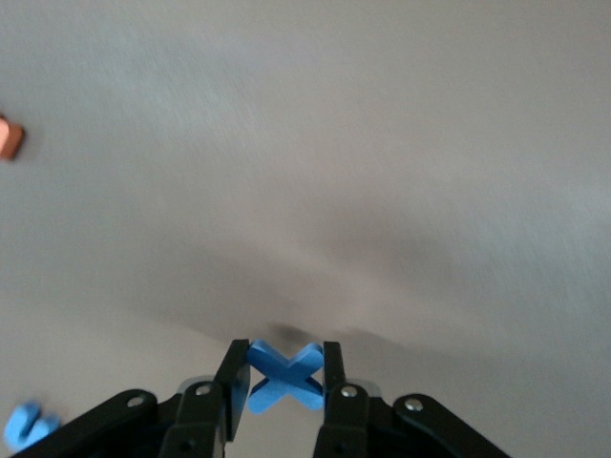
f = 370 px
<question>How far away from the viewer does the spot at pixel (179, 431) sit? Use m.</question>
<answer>Close to 0.09 m.</answer>
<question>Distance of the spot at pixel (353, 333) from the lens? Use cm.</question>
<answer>Somewhere near 18 cm.</answer>
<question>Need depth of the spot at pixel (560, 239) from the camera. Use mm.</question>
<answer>It's about 168 mm away.</answer>
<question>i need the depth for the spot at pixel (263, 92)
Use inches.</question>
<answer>About 7 in from the camera.</answer>
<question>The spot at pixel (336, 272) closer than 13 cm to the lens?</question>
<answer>No</answer>
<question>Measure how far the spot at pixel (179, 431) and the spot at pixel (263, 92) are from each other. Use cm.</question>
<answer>The distance is about 14 cm.</answer>
